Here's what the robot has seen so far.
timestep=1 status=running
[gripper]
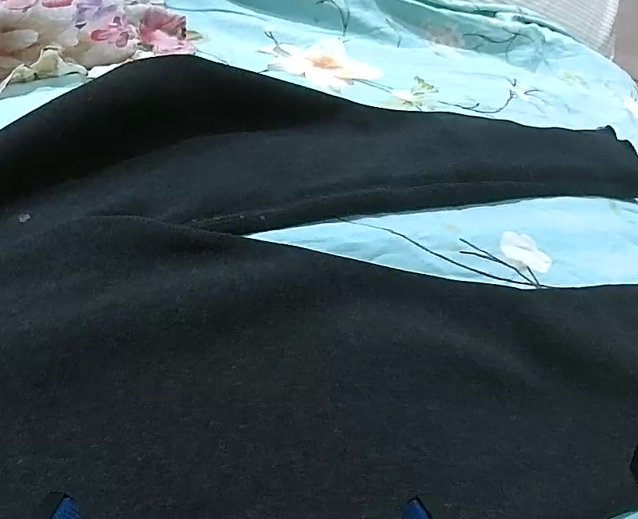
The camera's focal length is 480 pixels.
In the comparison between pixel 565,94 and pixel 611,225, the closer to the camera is pixel 611,225.
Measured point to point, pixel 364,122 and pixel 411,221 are 10 cm apart.
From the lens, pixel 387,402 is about 15 cm away.
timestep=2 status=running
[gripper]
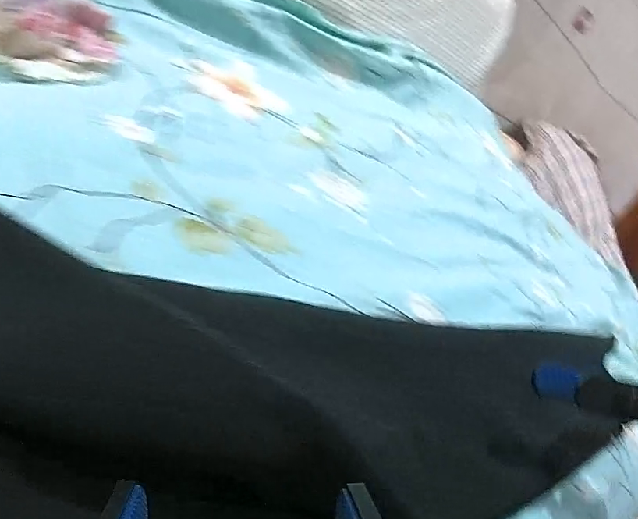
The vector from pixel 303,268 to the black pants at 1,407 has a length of 19 cm.
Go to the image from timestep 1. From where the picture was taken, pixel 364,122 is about 31 cm away.
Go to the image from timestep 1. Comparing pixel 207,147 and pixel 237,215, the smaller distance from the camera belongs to pixel 237,215.
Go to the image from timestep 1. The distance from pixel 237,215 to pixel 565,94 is 47 cm.
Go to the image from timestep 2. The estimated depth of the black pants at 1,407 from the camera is 12 cm.
